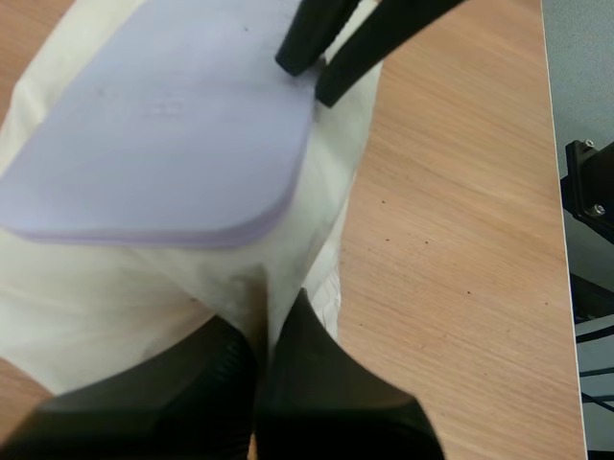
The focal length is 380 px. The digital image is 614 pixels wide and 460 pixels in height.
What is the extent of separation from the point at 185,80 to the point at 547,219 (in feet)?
0.793

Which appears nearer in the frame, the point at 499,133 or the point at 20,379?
the point at 20,379

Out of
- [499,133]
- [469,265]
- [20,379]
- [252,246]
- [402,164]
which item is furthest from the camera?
[499,133]

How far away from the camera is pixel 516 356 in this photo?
0.617 feet

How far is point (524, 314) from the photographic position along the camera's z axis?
0.665ft

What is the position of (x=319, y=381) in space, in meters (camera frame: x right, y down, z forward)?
(0.001, 0.027, 0.065)

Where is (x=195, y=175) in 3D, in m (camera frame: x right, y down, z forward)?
(-0.031, -0.014, 0.096)

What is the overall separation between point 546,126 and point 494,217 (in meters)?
0.133

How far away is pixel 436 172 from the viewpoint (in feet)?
0.762

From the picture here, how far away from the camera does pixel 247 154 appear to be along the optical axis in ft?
0.331

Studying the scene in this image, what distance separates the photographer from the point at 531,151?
28.0 centimetres

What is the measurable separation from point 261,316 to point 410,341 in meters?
0.095

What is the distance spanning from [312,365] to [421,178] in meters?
0.175

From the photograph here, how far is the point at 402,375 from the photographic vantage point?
0.533 ft

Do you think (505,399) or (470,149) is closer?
(505,399)

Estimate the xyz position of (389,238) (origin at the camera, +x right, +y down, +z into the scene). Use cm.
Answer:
(3.9, 0.5, 19.6)

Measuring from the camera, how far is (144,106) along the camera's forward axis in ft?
0.338

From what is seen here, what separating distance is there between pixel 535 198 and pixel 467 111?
8.0cm

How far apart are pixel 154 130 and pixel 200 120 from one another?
0.041 ft

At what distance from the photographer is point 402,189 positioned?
0.216m

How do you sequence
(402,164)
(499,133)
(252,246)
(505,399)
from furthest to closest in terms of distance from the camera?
1. (499,133)
2. (402,164)
3. (505,399)
4. (252,246)

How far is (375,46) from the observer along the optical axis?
8.0 cm

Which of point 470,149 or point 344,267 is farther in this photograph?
point 470,149
